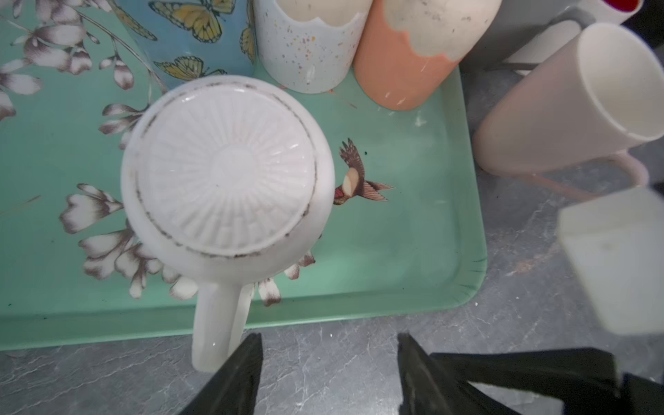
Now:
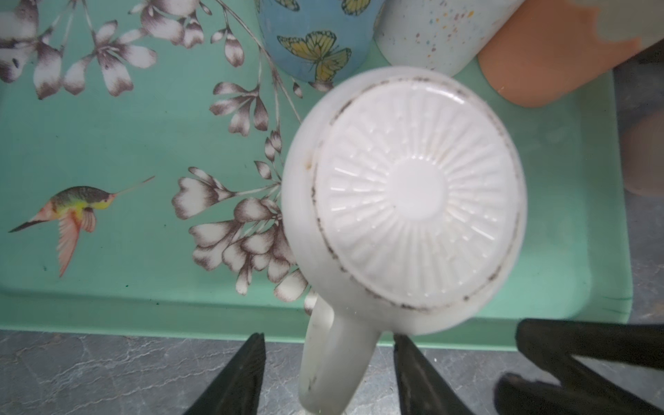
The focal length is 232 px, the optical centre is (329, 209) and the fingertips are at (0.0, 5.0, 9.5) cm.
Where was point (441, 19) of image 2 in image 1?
[293, 43]
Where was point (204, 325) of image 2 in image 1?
[93, 331]
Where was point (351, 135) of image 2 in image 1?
[164, 140]
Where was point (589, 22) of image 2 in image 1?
[406, 42]
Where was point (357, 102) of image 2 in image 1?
[161, 115]
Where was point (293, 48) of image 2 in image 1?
[169, 71]
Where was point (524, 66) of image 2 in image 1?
[382, 78]
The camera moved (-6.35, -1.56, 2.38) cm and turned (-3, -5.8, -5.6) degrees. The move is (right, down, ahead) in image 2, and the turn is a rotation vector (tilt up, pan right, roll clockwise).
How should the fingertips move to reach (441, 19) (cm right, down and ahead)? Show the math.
Same point in image 1: (293, 43)
Lens distortion: small
With the camera's turn undone = (293, 43) rotated by (3, 5.8, 5.6) degrees = (333, 24)
Shift in x = 333 - 441 = -108 px
Pixels from centre = 333 - 329 = 4 px
Depth = (focal length × move right - pixels from centre × move ahead) / shift = (232 × (-6.35) - 4 × 2.38) / (-108) = (-1473.2 - 9.52) / (-108) = -1482.72 / (-108) = 13.7 cm
Right of the camera ≈ 6.6 cm
Down from the camera ≈ -10.5 cm
Offset = (right, down, depth) - fingertips = (6.6, -10.5, 13.7) - (0.0, 5.0, 9.5) = (6.6, -15.5, 4.2) cm
Between the fingers? no
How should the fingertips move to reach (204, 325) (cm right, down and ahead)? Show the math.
Same point in image 1: (93, 331)
Lens distortion: small
With the camera's turn undone = (93, 331) rotated by (3, 5.8, 5.6) degrees = (132, 286)
Shift in x = 132 - 204 = -72 px
Pixels from centre = 132 - 329 = -197 px
Depth = (focal length × move right - pixels from centre × move ahead) / shift = (232 × (-6.35) - (-197) × 2.38) / (-72) = (-1473.2 - (-468.86)) / (-72) = -1004.34 / (-72) = 13.9 cm
Right of the camera ≈ -7.5 cm
Down from the camera ≈ 6.5 cm
Offset = (right, down, depth) - fingertips = (-7.5, 6.5, 13.9) - (0.0, 5.0, 9.5) = (-7.5, 1.5, 4.4) cm
Between the fingers? no
